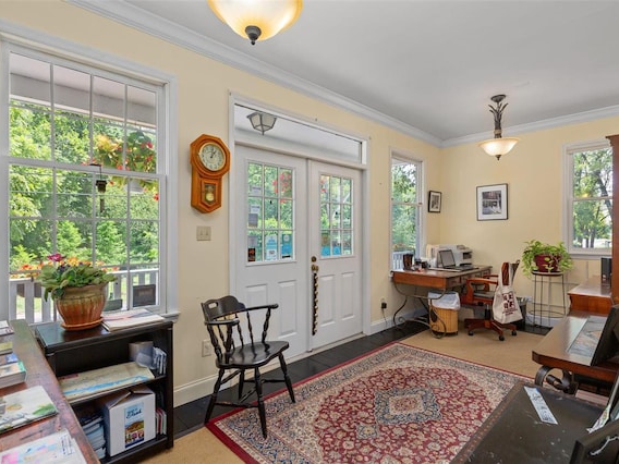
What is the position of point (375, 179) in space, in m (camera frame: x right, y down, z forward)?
(0.80, -0.64, 4.10)

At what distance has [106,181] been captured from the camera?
86.8 inches

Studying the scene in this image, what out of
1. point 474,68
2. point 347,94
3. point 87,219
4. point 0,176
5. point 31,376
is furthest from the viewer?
point 347,94

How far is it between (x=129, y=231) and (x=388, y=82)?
8.63 ft

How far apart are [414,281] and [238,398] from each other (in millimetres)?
2497

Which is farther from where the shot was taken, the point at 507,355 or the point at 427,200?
the point at 427,200

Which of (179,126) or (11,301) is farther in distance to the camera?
(179,126)

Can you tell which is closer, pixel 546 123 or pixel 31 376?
pixel 31 376

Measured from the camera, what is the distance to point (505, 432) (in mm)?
1027

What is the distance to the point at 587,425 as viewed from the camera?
1.06 metres

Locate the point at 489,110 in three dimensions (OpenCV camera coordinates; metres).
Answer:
(2.10, -1.41, 3.95)

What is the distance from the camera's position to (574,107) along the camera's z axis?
3.87 metres

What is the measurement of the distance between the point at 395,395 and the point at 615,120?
402 centimetres

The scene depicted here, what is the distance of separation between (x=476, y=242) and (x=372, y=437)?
3.73 m

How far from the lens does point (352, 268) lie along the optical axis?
3.92 metres

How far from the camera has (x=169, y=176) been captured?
2389mm

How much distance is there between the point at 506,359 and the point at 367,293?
1.50 m

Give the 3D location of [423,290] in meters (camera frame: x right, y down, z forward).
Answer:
(1.60, 0.82, 4.75)

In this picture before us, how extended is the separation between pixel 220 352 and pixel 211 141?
150 cm

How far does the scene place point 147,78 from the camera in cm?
233

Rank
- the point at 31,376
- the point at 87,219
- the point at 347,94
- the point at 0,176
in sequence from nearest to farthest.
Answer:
the point at 31,376
the point at 0,176
the point at 87,219
the point at 347,94

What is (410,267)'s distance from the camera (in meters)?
4.38

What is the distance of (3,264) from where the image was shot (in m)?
1.81
